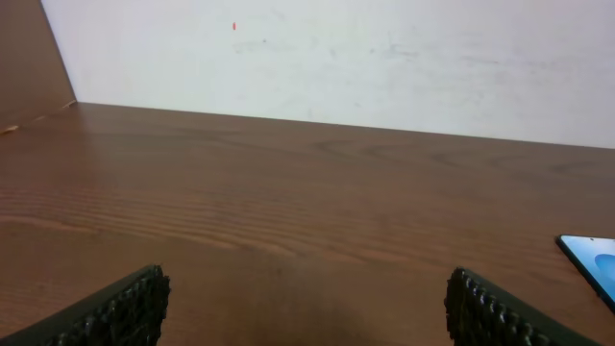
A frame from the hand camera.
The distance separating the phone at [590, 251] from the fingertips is 39.6 centimeters.
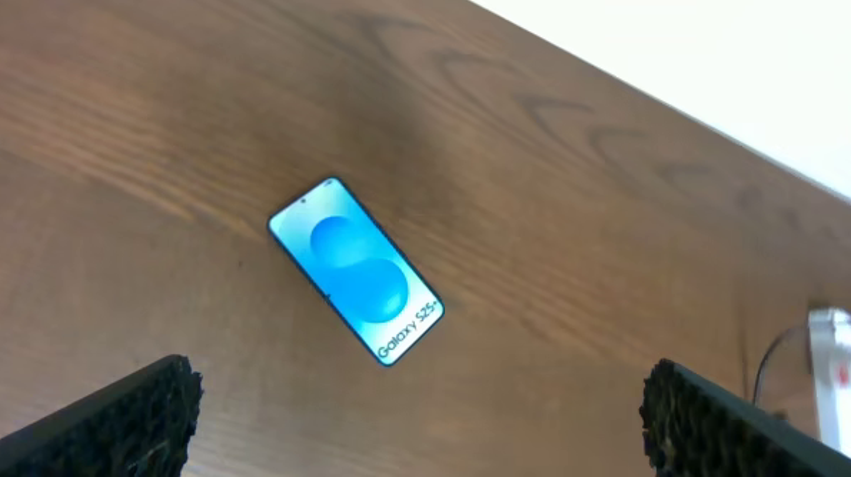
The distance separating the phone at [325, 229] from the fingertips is 30.9 centimeters.
